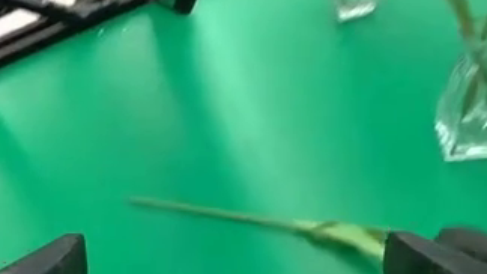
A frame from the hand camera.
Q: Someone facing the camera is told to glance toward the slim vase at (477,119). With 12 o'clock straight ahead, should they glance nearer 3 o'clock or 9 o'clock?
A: 9 o'clock
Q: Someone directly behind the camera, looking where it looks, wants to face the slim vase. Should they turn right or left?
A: Right
